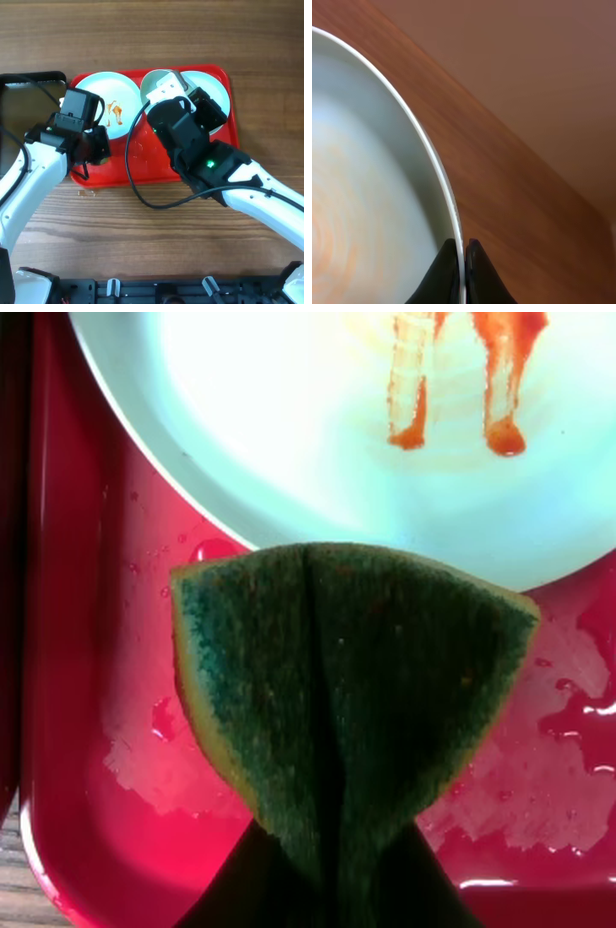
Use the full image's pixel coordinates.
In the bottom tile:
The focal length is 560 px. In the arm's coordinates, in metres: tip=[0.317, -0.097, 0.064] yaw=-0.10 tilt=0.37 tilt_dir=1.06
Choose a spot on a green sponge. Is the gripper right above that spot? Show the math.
Green sponge: pixel (344, 689)
Spot straight below the gripper: (295, 706)
Error right in the image ≈ -0.002 m
Error up in the image ≈ 0.028 m
Image right, in the arm's axes = (cos(yaw), sin(yaw)) = (cos(-0.10), sin(-0.10)) = (0.995, -0.100)
Image up, in the arm's axes = (-sin(yaw), cos(yaw)) = (0.100, 0.995)
Move = error right · image right + error up · image up = -0.002 · (0.995, -0.100) + 0.028 · (0.100, 0.995) = (0.001, 0.028) m
Target = tip + move = (0.317, -0.097) + (0.001, 0.028) = (0.318, -0.069) m
Distance to move = √(0.001² + 0.028²) = 0.028 m
Lined up (within 0.02 m)? 0.028 ≥ 0.02, so no
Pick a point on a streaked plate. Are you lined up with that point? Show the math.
Streaked plate: pixel (421, 415)
Spot straight below the gripper: (295, 706)
Error right in the image ≈ 0.035 m
Error up in the image ≈ 0.084 m
Image right, in the arm's axes = (cos(yaw), sin(yaw)) = (cos(-0.10), sin(-0.10)) = (0.995, -0.100)
Image up, in the arm's axes = (-sin(yaw), cos(yaw)) = (0.100, 0.995)
Move = error right · image right + error up · image up = 0.035 · (0.995, -0.100) + 0.084 · (0.100, 0.995) = (0.043, 0.080) m
Target = tip + move = (0.317, -0.097) + (0.043, 0.080) = (0.360, -0.017) m
Distance to move = √(0.043² + 0.080²) = 0.091 m
Lined up (within 0.02 m)? 0.091 ≥ 0.02, so no
